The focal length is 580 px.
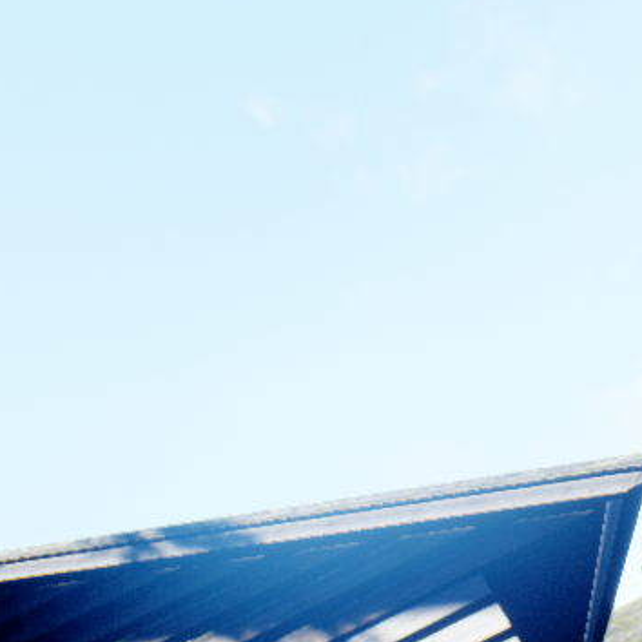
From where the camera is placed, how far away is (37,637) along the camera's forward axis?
187 inches

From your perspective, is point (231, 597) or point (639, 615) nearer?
point (231, 597)

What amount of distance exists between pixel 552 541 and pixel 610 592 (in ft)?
5.82

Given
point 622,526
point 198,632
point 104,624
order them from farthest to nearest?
point 104,624 > point 198,632 > point 622,526

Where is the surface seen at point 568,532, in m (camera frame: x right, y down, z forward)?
(1.87, 1.61, 4.04)

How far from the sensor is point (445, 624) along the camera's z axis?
12.4 feet

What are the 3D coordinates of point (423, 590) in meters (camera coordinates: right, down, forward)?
(0.76, 2.01, 3.98)

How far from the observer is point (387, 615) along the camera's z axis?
155 inches

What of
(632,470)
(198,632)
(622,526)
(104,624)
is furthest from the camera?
(104,624)

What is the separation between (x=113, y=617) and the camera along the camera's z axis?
465cm

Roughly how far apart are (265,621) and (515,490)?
2148mm

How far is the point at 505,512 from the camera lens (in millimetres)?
3743

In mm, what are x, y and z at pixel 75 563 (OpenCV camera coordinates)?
(-1916, 1949, 4517)

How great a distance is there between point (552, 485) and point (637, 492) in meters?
0.57

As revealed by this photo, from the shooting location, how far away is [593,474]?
3605mm

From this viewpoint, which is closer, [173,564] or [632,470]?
[632,470]

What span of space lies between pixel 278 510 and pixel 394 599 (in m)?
1.08

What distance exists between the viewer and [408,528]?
4228 millimetres

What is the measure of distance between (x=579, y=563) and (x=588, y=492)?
1484 mm

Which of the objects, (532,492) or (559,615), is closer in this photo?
(532,492)

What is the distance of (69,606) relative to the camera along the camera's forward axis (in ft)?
15.9

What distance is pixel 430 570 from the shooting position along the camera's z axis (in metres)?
4.07

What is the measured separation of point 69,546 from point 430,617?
285 centimetres
